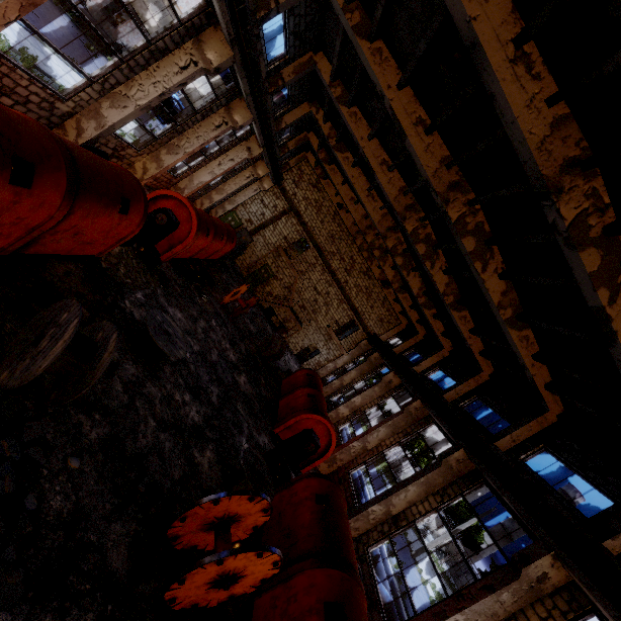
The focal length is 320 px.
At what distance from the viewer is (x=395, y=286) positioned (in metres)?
25.2

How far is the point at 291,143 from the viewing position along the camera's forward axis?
23277 millimetres

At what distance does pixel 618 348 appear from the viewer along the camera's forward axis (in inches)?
296

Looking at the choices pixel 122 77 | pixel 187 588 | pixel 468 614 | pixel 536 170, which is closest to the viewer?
pixel 187 588

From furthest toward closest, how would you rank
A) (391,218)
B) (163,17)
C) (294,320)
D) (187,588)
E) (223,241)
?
(163,17), (294,320), (391,218), (223,241), (187,588)

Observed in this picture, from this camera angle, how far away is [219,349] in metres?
13.9

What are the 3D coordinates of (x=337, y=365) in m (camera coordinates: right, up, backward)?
(2.53, -5.16, -30.41)

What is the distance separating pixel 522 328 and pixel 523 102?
8102 millimetres

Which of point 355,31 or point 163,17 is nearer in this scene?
point 355,31

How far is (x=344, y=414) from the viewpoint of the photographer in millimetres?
21764

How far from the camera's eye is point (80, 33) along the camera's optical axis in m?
25.1

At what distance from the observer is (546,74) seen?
6.43 m

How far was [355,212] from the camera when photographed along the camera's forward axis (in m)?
24.2

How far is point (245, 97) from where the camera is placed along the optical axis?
44.0 feet

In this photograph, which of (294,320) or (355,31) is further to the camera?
(294,320)

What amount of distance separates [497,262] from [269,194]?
21.4m

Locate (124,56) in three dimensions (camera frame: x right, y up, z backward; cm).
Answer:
(-546, 749, -946)

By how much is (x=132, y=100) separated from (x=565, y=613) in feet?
60.4

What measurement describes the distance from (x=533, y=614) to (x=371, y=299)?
23522 mm

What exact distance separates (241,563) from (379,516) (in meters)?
9.34

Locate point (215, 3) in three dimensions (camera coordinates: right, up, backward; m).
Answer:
(-2.48, 8.08, -8.43)

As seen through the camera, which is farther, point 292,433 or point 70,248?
point 292,433

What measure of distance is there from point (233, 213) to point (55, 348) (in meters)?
24.9
